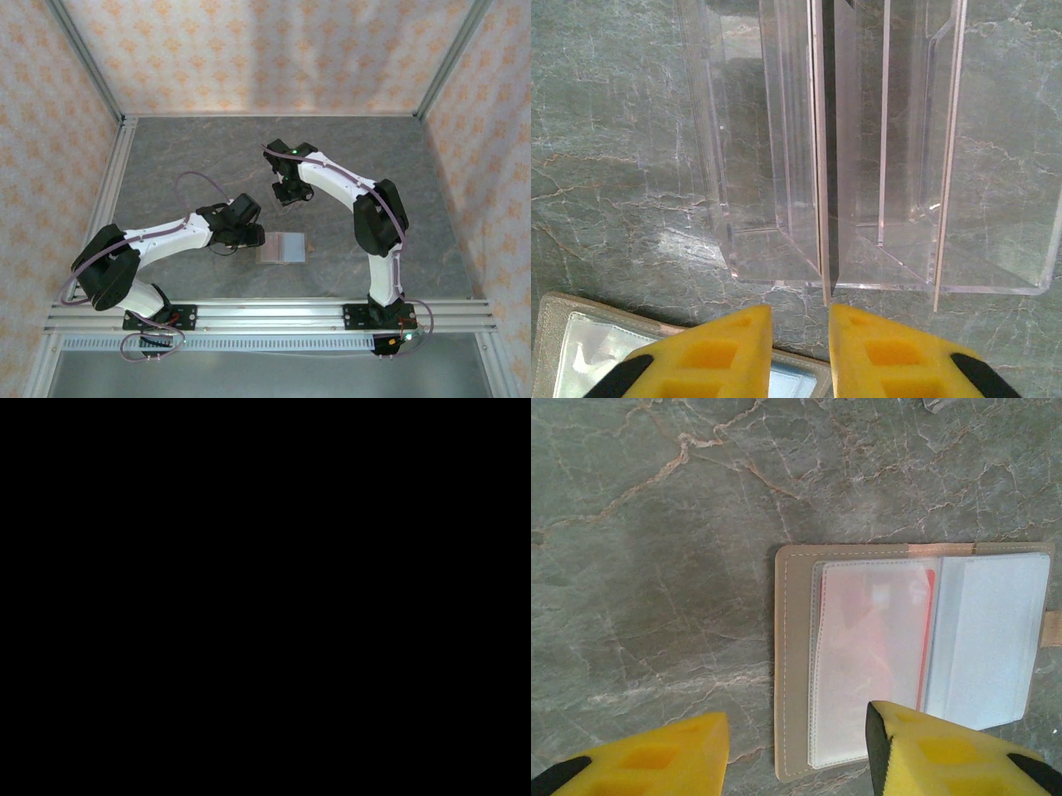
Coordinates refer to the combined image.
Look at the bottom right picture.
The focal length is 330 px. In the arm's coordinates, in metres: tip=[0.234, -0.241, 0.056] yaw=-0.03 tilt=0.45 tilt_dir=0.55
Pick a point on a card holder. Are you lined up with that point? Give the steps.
Card holder: at (795, 671)
Where the gripper would land: (755, 660)
Offset right in the image ≈ 0.015 m
Offset up in the image ≈ -0.004 m
Image right, in the arm's axes = (cos(yaw), sin(yaw)) = (cos(-0.03), sin(-0.03)) = (1.000, -0.030)
Image up, in the arm's axes = (-sin(yaw), cos(yaw)) = (0.030, 1.000)
Move = offset right × image right + offset up × image up = 0.015 × (1.000, -0.030) + (-0.004) × (0.030, 1.000) = (0.015, -0.004) m
Target = tip + move = (0.234, -0.241) + (0.015, -0.004) = (0.249, -0.245) m
Distance to move = √(0.015² + (-0.004)²) = 0.016 m
Lined up (within 0.02 m)? 0.016 < 0.02, so yes
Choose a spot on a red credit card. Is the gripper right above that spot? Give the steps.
Red credit card: at (879, 638)
Where the gripper would land: (755, 660)
Offset right in the image ≈ 0.053 m
Offset up in the image ≈ 0.006 m
Image right, in the arm's axes = (cos(yaw), sin(yaw)) = (cos(-0.03), sin(-0.03)) = (1.000, -0.030)
Image up, in the arm's axes = (-sin(yaw), cos(yaw)) = (0.030, 1.000)
Move = offset right × image right + offset up × image up = 0.053 × (1.000, -0.030) + 0.006 × (0.030, 1.000) = (0.053, 0.004) m
Target = tip + move = (0.234, -0.241) + (0.053, 0.004) = (0.287, -0.237) m
Distance to move = √(0.053² + 0.004²) = 0.053 m
Lined up (within 0.02 m)? 0.053 ≥ 0.02, so no
